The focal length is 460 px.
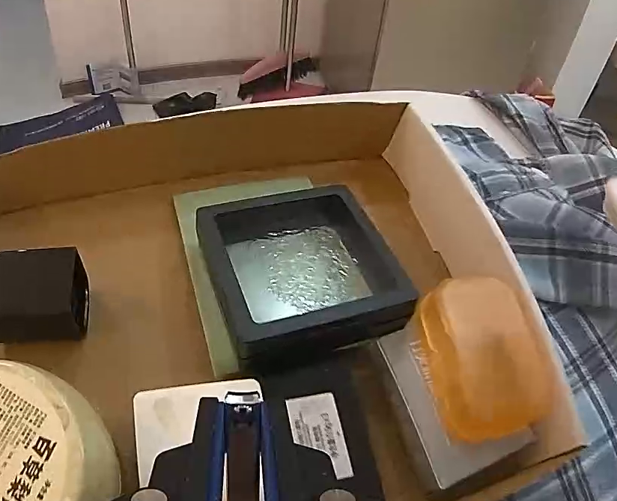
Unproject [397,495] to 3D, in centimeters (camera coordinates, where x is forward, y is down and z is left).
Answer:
(14.6, 8.6, -3.4)

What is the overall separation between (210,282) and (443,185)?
0.115 meters

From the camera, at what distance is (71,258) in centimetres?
15.6

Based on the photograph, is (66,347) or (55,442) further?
(66,347)

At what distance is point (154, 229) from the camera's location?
203 millimetres

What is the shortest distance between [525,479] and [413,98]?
0.898ft

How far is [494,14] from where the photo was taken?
1.088m

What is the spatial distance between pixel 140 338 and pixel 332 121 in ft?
0.445

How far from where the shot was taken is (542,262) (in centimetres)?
22.5

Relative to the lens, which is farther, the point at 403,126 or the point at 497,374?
the point at 403,126

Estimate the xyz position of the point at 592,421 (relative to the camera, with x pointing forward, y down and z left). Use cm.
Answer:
(18.5, 7.8, -14.4)

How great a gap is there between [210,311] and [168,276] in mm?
28

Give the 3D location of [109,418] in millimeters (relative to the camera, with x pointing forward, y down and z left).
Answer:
(151, 62, 73)

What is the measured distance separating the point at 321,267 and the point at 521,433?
0.101 metres

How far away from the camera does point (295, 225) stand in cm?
18.8

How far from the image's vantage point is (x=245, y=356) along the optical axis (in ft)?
0.487

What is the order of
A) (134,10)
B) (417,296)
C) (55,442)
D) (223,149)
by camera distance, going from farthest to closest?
(134,10) → (223,149) → (417,296) → (55,442)

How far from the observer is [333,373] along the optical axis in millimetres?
161

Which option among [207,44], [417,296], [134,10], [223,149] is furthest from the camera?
[207,44]

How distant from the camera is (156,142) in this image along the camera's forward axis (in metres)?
0.198

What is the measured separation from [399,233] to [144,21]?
4.677 feet

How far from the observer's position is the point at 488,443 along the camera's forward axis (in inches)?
5.91

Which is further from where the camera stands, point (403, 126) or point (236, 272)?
point (403, 126)
